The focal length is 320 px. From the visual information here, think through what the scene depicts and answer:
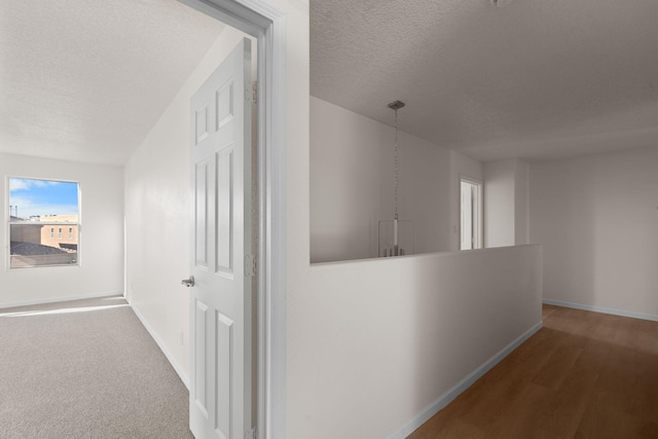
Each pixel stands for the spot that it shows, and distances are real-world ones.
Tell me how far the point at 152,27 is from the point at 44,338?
374cm

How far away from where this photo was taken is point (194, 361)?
1961 mm

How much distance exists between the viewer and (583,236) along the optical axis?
5.12 m

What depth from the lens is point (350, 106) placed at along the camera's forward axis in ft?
10.6

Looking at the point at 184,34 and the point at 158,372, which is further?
the point at 158,372

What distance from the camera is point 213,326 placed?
1.71m

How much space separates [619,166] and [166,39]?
6.01m

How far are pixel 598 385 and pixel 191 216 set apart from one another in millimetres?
3393

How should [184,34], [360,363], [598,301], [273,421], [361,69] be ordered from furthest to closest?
[598,301]
[361,69]
[184,34]
[360,363]
[273,421]

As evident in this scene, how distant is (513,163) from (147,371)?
5.77 m

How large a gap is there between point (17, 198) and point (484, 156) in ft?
25.3

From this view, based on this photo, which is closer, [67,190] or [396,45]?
[396,45]

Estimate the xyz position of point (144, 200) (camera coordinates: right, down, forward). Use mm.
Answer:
(-2364, -237, 4117)

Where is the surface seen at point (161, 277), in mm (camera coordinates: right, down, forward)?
(-1675, 577, 3223)

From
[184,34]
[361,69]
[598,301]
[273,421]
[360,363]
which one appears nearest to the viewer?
[273,421]

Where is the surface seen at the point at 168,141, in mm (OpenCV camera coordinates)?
(-1549, -752, 3094)

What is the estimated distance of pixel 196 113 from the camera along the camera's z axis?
2016mm

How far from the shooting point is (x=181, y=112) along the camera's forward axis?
9.01 feet

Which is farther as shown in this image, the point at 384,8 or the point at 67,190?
the point at 67,190

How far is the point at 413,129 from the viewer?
3918 millimetres

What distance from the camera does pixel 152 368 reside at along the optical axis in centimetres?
288

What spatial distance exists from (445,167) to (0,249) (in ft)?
23.1

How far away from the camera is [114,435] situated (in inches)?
78.2
